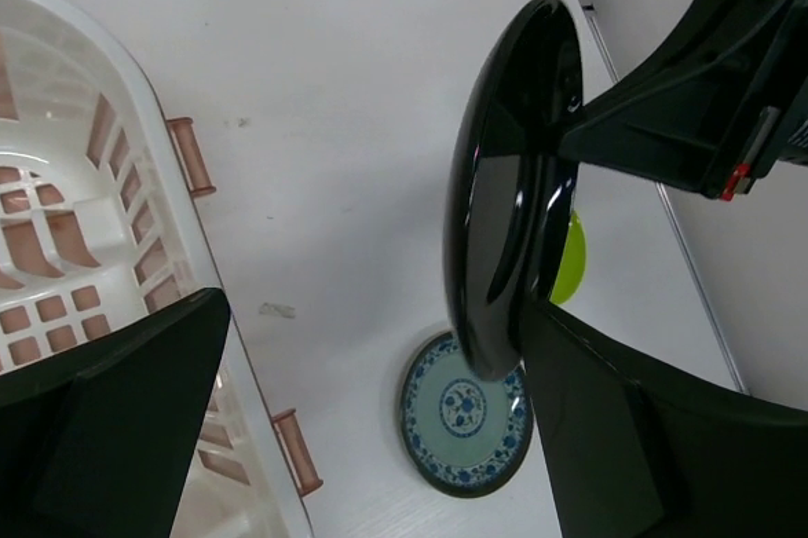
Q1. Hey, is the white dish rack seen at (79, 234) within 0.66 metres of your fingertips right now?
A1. Yes.

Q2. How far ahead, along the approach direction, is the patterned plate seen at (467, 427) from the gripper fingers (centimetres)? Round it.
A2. ~11 centimetres.

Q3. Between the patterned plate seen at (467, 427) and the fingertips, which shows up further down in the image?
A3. The patterned plate seen at (467, 427).

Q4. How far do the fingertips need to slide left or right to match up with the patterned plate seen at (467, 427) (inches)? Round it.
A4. Right: 3 inches.

